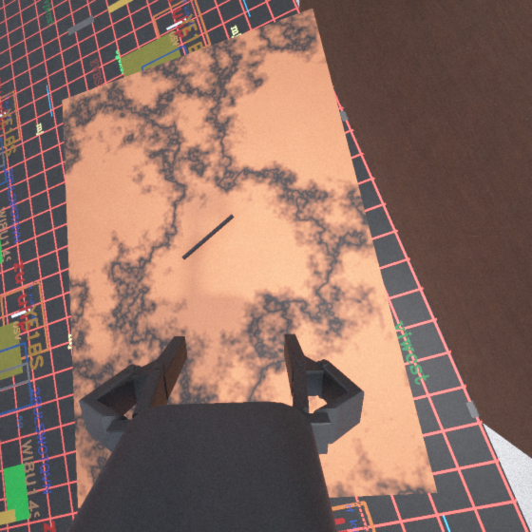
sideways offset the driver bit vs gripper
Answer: Left 4.5 cm
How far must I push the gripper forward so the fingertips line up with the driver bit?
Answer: 14.0 cm
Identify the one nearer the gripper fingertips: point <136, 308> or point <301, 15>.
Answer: Point <136, 308>
